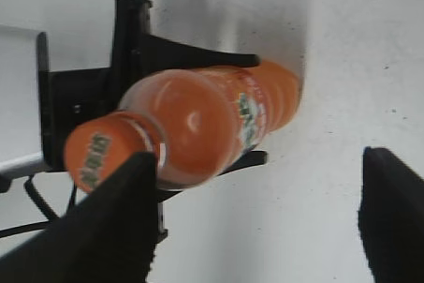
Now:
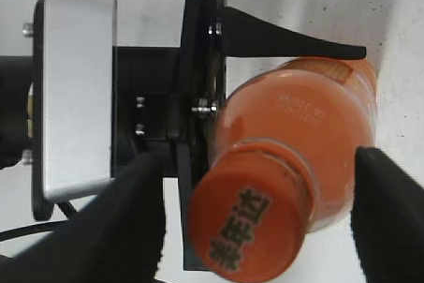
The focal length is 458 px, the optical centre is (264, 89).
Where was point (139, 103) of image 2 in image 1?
[77, 110]
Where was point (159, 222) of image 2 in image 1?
on the gripper
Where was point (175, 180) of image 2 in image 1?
hidden
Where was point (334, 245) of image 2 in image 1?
[285, 235]
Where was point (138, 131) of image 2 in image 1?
hidden
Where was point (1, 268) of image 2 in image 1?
on the gripper
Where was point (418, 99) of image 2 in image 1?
[338, 100]
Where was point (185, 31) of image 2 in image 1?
[114, 54]
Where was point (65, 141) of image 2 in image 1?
[6, 131]
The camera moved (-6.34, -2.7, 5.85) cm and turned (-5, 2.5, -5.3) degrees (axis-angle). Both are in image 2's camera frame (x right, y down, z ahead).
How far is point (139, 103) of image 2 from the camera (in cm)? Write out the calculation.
In image 1: (77, 110)
Lens distortion: small
With the camera's turn undone = (77, 110) rotated by (5, -2.5, 5.3) degrees = (54, 51)
Disparity in x = 54 - 139 = -85 px
Pixels from centre = 54 - 264 = -210 px
Depth = (focal length * move right - pixels from centre * move ahead) / disparity = (458 * (-6.34) - (-210) * 5.85) / (-85) = (-2903.72 - (-1228.5)) / (-85) = -1675.22 / (-85) = 19.7 cm
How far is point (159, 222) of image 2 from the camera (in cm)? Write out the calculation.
In image 1: it moves with the camera, so can't triangulate
Depth by eye ≈ 11.3 cm
